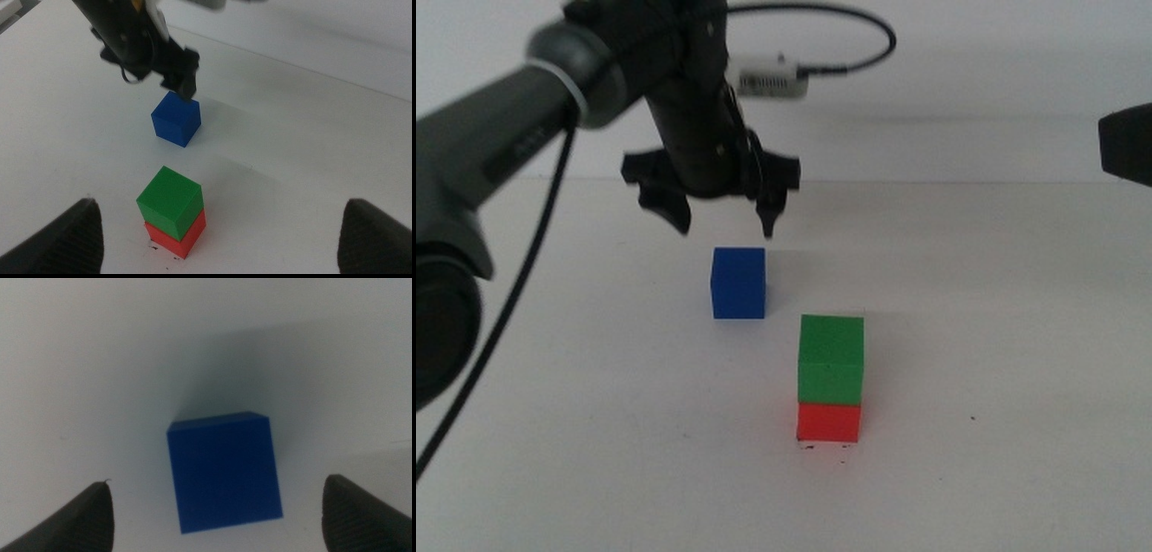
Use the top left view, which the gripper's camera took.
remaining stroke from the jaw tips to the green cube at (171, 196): 25.5 cm
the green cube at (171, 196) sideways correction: Left by 3.7 cm
